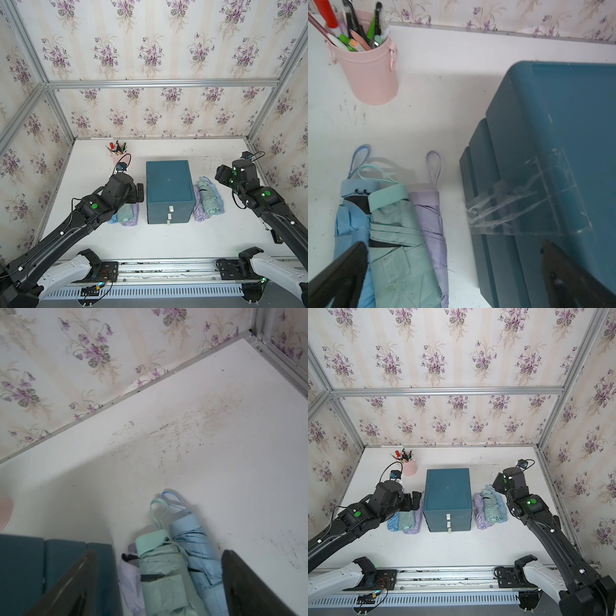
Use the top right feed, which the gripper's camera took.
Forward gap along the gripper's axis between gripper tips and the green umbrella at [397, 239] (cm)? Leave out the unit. 8.8
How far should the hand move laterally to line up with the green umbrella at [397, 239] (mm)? left: 76
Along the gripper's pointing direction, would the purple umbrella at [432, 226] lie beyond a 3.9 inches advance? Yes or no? Yes
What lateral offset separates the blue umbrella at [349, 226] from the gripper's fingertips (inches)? left: 5.7
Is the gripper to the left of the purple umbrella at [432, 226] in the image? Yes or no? No
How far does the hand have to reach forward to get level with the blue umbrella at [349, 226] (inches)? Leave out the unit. 4.1
